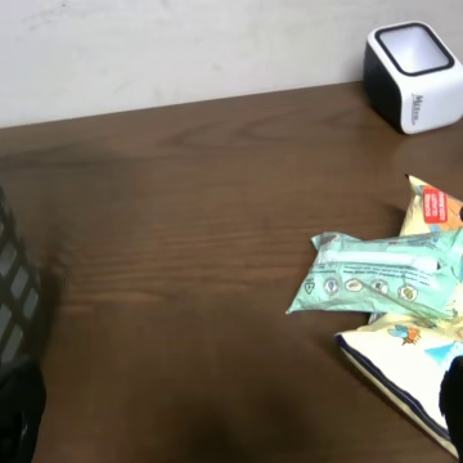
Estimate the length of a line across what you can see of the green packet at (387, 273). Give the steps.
True size ~ 10.2 cm
Edge pixels: (309, 273), (461, 273)
Size in pixels = 461 - 309 = 152 px
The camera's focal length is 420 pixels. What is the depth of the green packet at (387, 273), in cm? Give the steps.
Depth = focal length * true size / size in pixels = 420 * 10.2 / 152 = 28.2 cm
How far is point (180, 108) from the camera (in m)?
0.59
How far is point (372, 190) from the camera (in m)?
0.42
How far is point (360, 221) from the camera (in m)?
0.40
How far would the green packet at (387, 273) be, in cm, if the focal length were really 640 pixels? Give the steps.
Depth = focal length * true size / size in pixels = 640 * 10.2 / 152 = 42.9 cm
